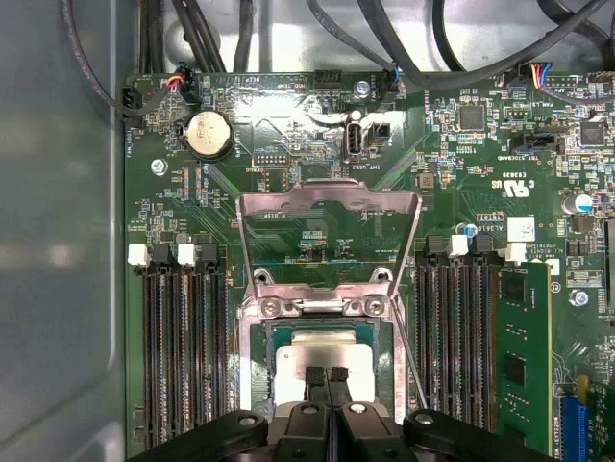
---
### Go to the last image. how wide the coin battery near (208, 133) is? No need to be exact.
About 21 mm.

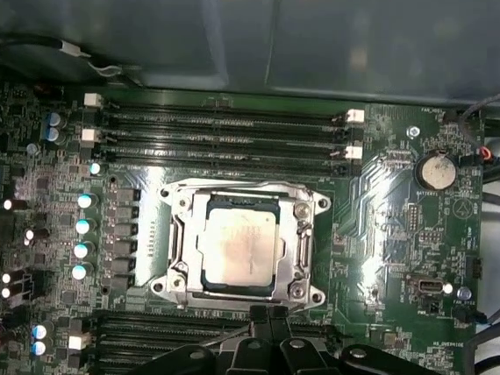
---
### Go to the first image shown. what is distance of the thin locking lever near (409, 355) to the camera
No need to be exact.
About 174 mm.

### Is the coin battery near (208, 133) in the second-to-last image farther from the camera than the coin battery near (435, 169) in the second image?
No.

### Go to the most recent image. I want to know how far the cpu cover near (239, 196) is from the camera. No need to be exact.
About 206 mm.

